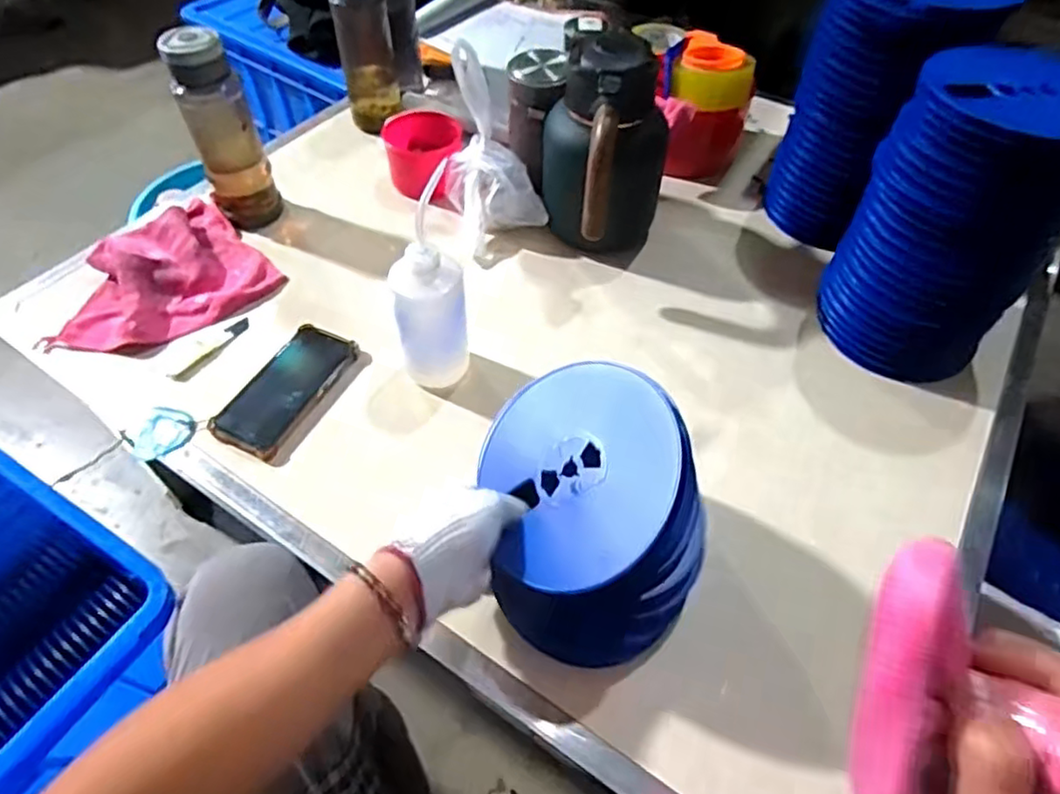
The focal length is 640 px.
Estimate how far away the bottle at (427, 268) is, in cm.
62.1
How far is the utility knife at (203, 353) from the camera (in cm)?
71.9
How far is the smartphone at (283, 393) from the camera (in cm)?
68.0
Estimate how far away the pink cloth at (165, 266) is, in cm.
75.5
